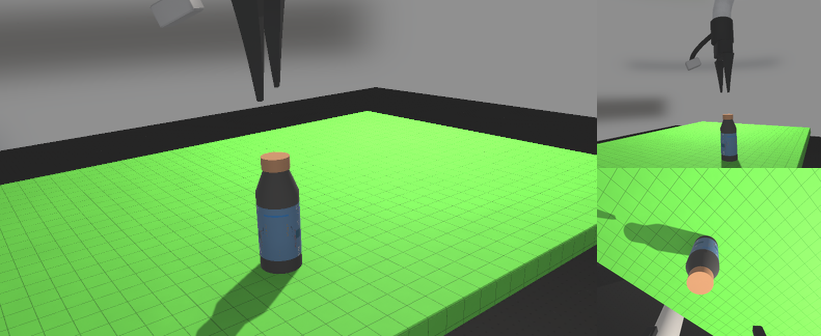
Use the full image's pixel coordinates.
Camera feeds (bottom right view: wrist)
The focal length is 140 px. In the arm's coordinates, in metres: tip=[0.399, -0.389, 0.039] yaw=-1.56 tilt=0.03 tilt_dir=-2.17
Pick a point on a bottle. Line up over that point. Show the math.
Bottle: at (703, 265)
Where the gripper would land: (708, 280)
Gap right in the picture ≈ -0.007 m
Gap up in the picture ≈ 0.010 m
Picture right, in the arm's axes = (cos(yaw), sin(yaw)) = (cos(-1.56), sin(-1.56)) = (0.011, -1.000)
Picture up, in the arm's axes = (-sin(yaw), cos(yaw)) = (1.000, 0.011)
Move = gap right × picture right + gap up × picture up = -0.007 × (0.011, -1.000) + 0.010 × (1.000, 0.011) = (0.010, 0.007) m
Target = tip + move = (0.399, -0.389) + (0.010, 0.007) = (0.409, -0.382) m
Distance to move = √(0.010² + 0.007²) = 0.012 m
Lined up before the move (within 0.02 m)? 0.012 < 0.02, so yes
